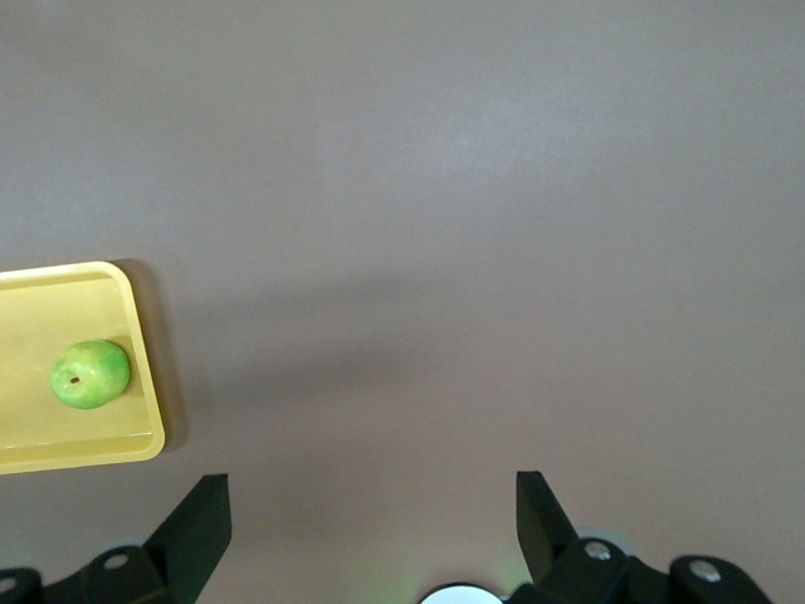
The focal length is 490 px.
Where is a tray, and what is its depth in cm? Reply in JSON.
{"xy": [54, 307], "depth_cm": 62.0}
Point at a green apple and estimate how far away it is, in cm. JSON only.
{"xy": [91, 374], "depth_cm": 56.9}
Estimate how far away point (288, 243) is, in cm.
59.7
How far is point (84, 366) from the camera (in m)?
0.57
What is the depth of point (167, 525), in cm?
11.8
